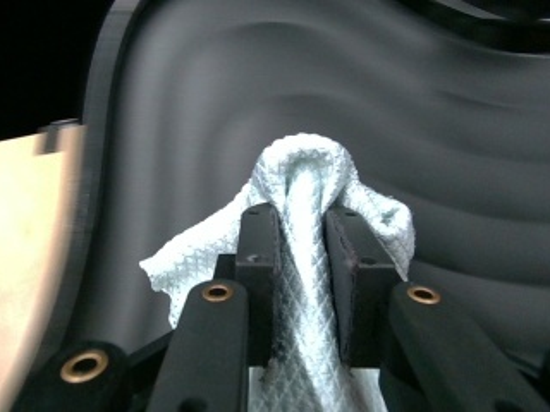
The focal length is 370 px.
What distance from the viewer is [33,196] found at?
34.6 centimetres

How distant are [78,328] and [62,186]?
15.3 centimetres

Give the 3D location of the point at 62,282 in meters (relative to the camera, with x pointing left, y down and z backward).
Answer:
(0.171, 0.062, -0.293)

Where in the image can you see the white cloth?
(310, 206)

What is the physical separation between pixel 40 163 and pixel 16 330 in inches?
7.05

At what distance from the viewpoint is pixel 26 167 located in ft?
1.211

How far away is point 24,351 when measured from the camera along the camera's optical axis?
25.8 cm

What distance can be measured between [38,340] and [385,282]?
283 mm

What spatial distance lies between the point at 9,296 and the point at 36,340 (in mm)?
49

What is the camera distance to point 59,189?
35.2 cm

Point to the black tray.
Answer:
(447, 129)

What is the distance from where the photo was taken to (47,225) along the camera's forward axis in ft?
1.069

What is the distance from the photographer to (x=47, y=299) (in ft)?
0.927

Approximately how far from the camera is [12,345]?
0.853 ft

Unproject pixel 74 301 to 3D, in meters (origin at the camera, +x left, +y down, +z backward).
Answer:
(0.155, 0.074, -0.283)

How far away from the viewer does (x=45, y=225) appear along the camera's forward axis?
0.326 metres
